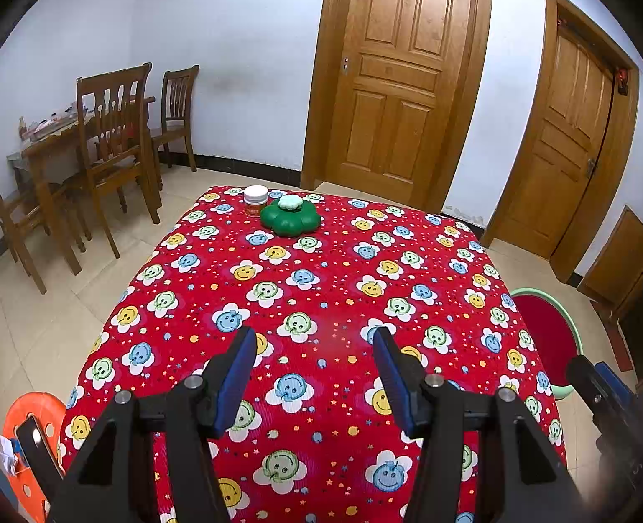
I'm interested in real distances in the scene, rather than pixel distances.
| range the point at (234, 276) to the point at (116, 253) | 122.0cm |
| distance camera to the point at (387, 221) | 45.3cm |
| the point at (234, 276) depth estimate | 30.5cm |
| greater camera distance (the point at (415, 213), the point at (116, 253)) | the point at (116, 253) |
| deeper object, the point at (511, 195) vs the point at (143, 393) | the point at (511, 195) |
